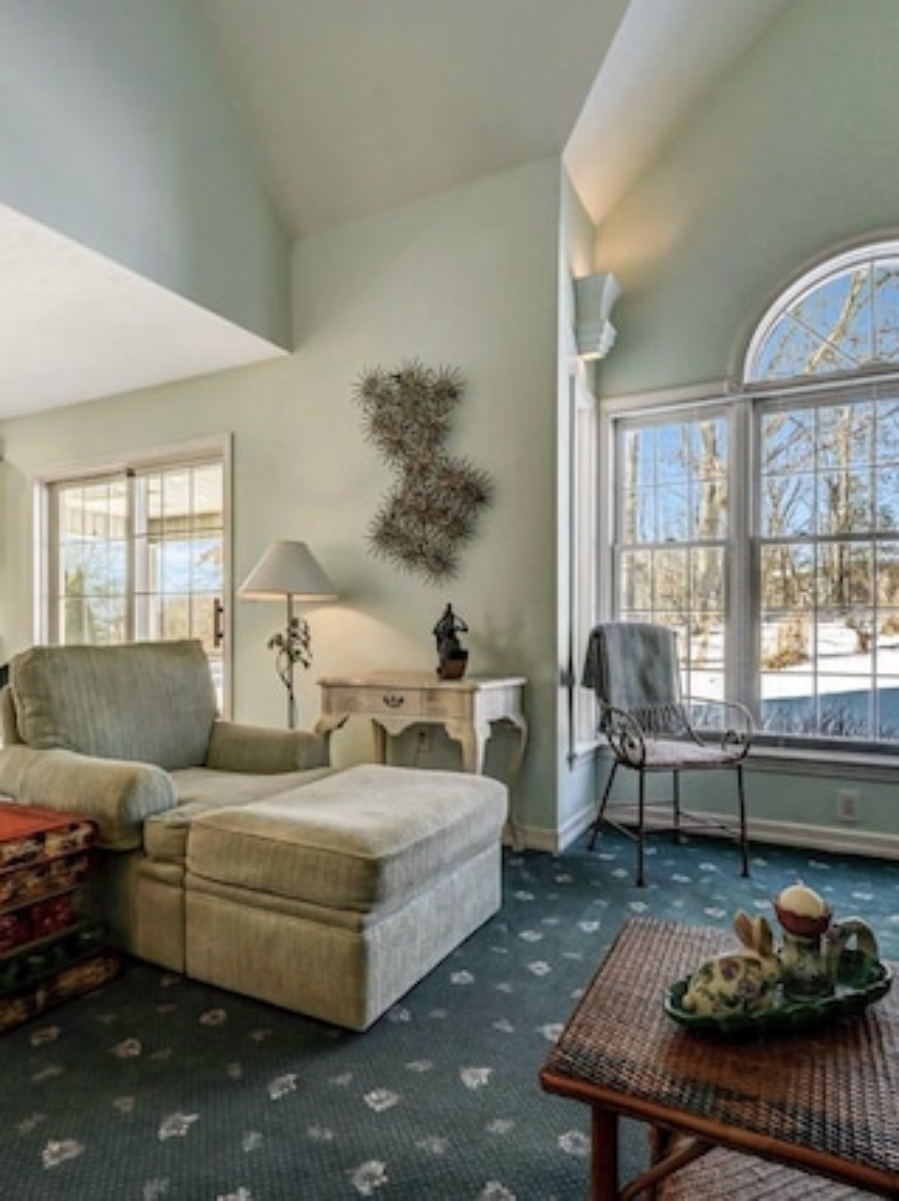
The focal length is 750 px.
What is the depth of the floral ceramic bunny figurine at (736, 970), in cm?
112.9
